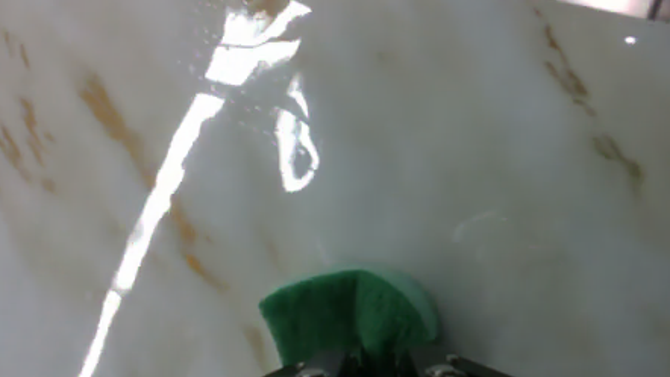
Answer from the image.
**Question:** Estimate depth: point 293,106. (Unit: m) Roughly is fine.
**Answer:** 0.30 m

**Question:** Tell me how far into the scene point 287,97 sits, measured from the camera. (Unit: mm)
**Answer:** 301 mm

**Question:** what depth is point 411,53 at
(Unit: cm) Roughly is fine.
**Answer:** 28 cm

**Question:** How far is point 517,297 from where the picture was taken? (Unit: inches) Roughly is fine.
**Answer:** 10 in

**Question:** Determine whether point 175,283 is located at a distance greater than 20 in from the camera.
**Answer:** no

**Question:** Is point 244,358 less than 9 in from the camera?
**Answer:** no

